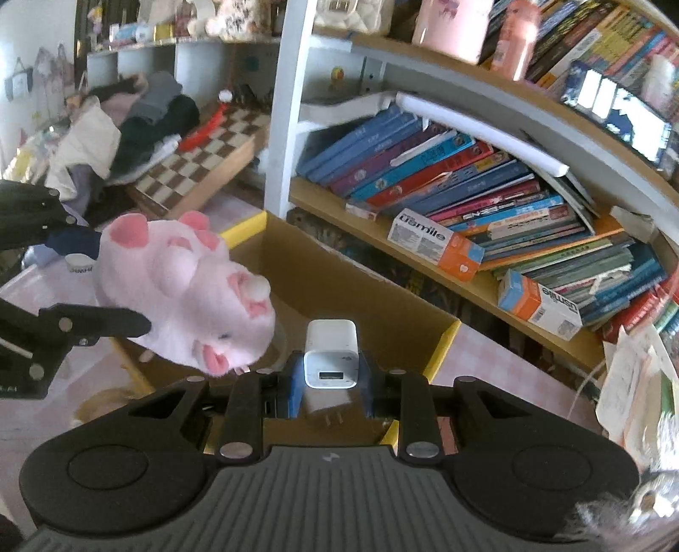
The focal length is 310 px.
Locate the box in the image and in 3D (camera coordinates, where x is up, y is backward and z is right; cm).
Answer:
[441,340], at (-5.1, -26.7, 10.1)

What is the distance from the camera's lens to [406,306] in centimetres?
28.8

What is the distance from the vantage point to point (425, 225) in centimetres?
45.8

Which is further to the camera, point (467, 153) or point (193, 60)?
point (193, 60)

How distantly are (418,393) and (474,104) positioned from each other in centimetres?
58.2

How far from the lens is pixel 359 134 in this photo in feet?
1.56

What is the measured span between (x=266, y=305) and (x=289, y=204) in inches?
16.27

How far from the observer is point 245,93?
0.62 meters

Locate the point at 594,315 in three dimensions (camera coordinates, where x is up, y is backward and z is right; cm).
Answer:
(-5.4, -37.7, 43.2)

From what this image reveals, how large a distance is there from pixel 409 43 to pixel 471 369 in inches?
16.53

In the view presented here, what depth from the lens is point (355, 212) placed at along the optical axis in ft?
1.69

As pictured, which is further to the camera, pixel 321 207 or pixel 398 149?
pixel 321 207

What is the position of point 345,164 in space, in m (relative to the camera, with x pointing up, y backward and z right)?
(0.201, -0.517, 0.030)

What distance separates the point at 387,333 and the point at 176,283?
22.8 centimetres

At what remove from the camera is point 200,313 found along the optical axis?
0.14m

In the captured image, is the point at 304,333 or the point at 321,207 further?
the point at 321,207

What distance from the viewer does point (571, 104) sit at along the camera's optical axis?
236 mm

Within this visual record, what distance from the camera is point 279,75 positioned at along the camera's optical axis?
393 mm
